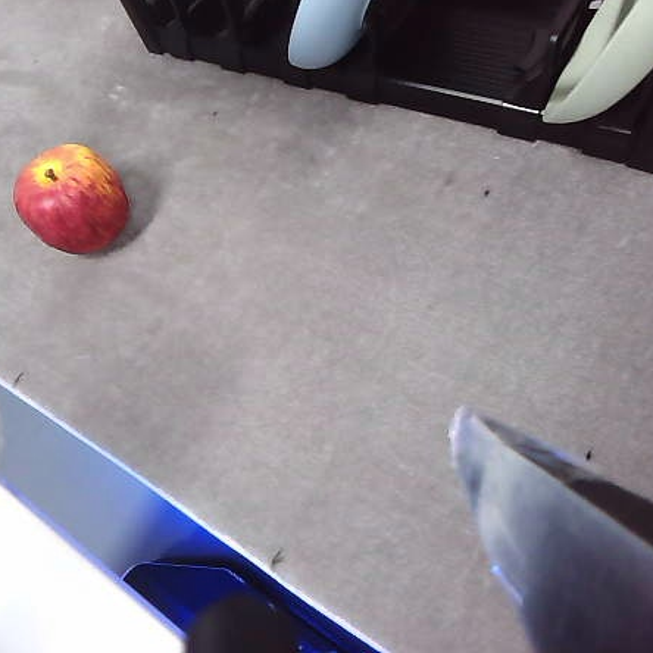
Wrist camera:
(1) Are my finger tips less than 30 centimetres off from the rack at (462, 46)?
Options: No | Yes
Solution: No
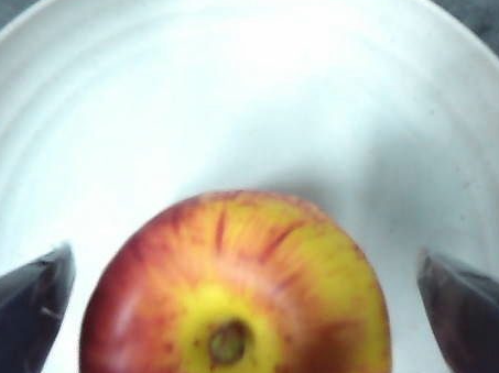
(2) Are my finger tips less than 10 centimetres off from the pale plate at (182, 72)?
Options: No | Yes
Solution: Yes
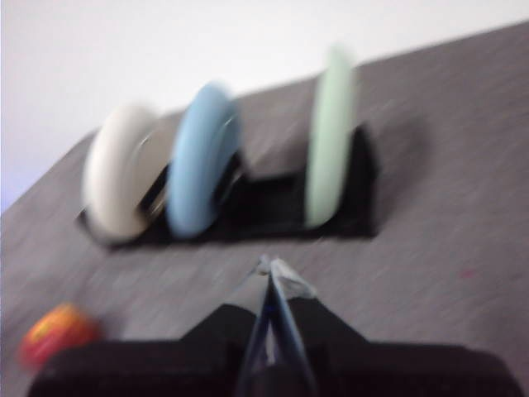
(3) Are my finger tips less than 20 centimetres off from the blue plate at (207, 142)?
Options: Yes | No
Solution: No
